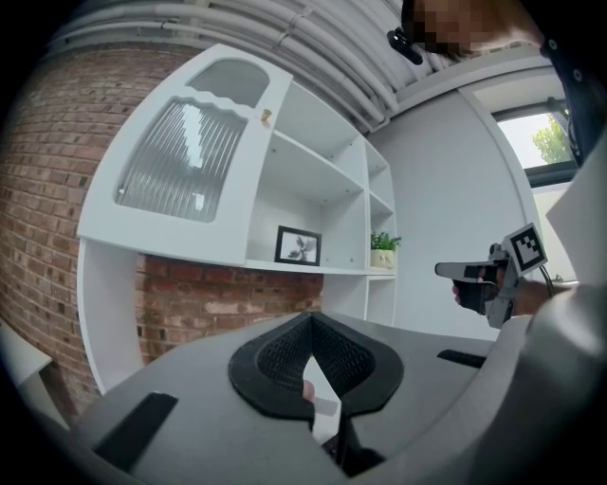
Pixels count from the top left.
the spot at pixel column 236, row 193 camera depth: 23.1 cm.
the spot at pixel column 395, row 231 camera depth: 67.3 cm.
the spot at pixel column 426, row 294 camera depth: 70.9 cm.
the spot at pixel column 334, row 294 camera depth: 57.4 cm.
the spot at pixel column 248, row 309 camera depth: 52.0 cm.
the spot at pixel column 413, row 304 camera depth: 75.9 cm.
